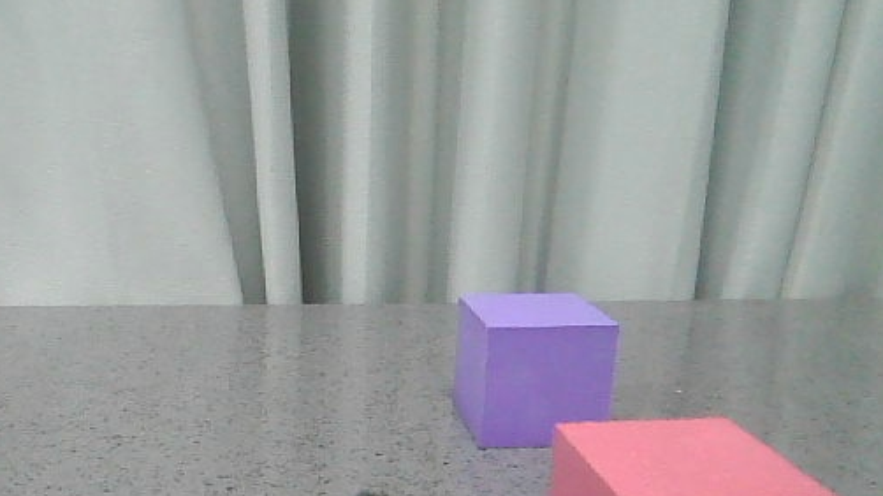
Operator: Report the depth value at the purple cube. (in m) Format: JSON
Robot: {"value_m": 0.389}
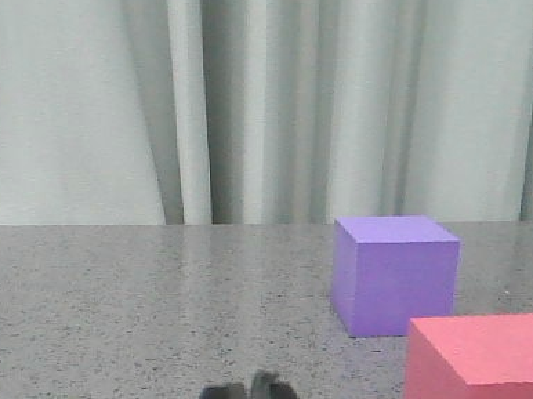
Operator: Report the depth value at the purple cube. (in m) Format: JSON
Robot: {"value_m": 0.391}
